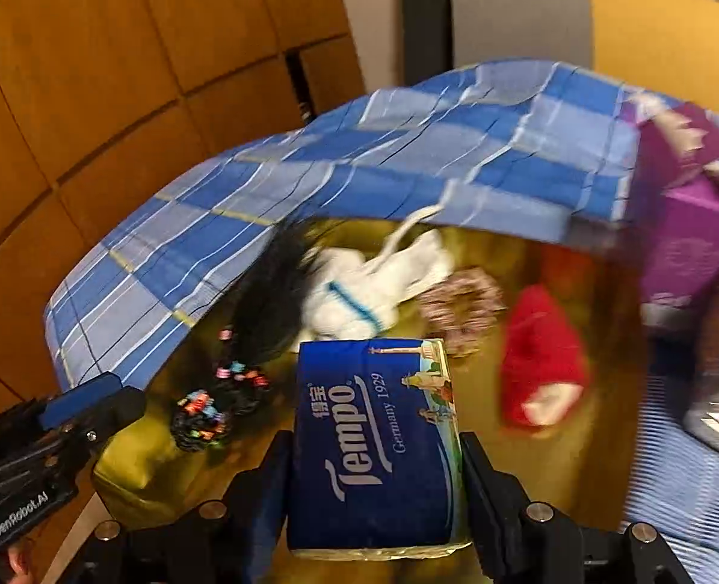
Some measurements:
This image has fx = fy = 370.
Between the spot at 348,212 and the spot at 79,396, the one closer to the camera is the spot at 79,396.
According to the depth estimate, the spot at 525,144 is 47 centimeters from the camera.
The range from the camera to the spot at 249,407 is 24 centimeters.
